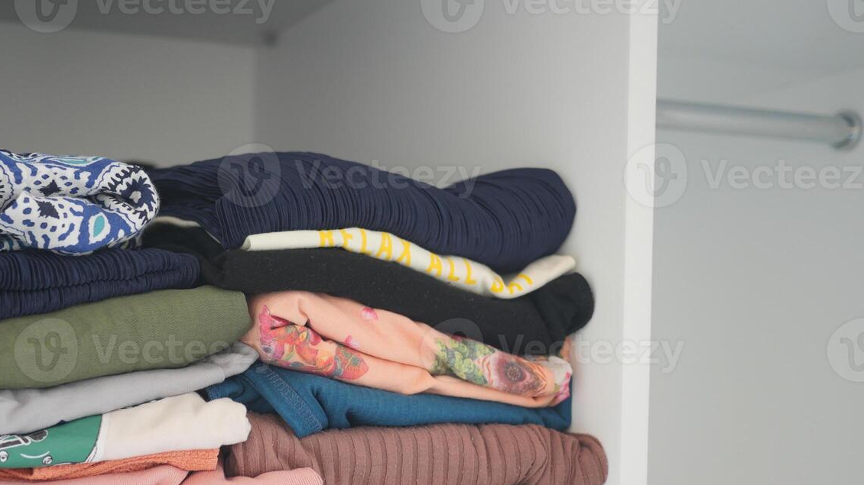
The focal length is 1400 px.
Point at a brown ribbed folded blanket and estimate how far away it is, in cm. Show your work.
Location: (423, 460)
Edge pixels: (228, 454), (605, 463)
Size in pixels = sqrt((605 - 228)^2 + (463 - 454)^2) = 377 px
Actual size: about 24.3 cm
Distance = focal length * actual size / size in pixels = 1400 * 24.3 / 377 = 90.2 cm
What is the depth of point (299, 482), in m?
0.856
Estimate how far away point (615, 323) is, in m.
0.924
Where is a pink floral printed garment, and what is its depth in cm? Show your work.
Location: (395, 351)
Edge pixels: (251, 315), (566, 389)
Size in pixels = sqrt((566 - 251)^2 + (389 - 315)^2) = 324 px
Actual size: about 20.7 cm
Distance = focal length * actual size / size in pixels = 1400 * 20.7 / 324 = 89.4 cm
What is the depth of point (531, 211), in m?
0.942
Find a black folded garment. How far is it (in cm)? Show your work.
Location: (394, 291)
Edge pixels: (144, 237), (583, 324)
Size in pixels = sqrt((583 - 144)^2 + (324 - 237)^2) = 448 px
Actual size: about 29.0 cm
Distance = focal length * actual size / size in pixels = 1400 * 29.0 / 448 = 90.6 cm
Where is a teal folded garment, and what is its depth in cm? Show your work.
Location: (367, 403)
Edge pixels: (209, 389), (570, 420)
Size in pixels = sqrt((570 - 209)^2 + (420 - 389)^2) = 362 px
Actual size: about 23.1 cm
Distance = focal length * actual size / size in pixels = 1400 * 23.1 / 362 = 89.3 cm
